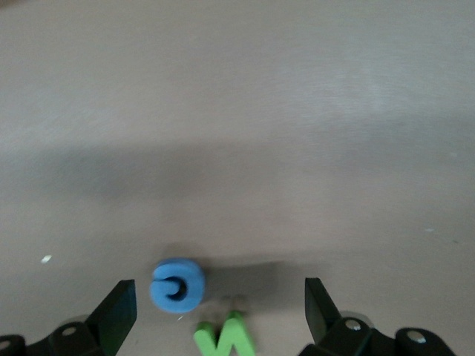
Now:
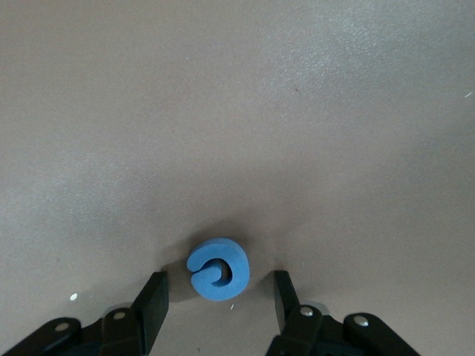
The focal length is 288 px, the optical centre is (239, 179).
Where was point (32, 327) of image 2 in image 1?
out of view
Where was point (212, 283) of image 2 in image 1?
[168, 295]
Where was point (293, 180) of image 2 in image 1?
[265, 237]
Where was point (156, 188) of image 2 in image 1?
[152, 201]
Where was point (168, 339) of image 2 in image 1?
hidden
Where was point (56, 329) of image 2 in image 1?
on the gripper
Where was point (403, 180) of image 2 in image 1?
[349, 269]
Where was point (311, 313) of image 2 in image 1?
on the gripper
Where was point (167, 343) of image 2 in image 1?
hidden
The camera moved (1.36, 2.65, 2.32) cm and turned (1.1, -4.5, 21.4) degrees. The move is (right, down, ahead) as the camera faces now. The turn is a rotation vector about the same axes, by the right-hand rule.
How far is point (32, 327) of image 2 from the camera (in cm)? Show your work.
Same point in image 1: out of view, so can't triangulate
Depth ≈ 16.4 cm
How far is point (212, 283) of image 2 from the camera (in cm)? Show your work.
Same point in image 1: (168, 295)
Lens distortion: small
Corrected for the turn = (168, 295) rotated by (-1.1, 4.5, -21.4) degrees = (238, 314)
Shift in y = 314 - 283 = 31 px
Pixels from centre = 314 - 179 = 135 px
Depth = (focal length * move down - pixels from centre * move ahead) / shift = (288 * 2.65 - 135 * 2.32) / 31 = (763.2 - 313.2) / 31 = 450 / 31 = 14.5 cm
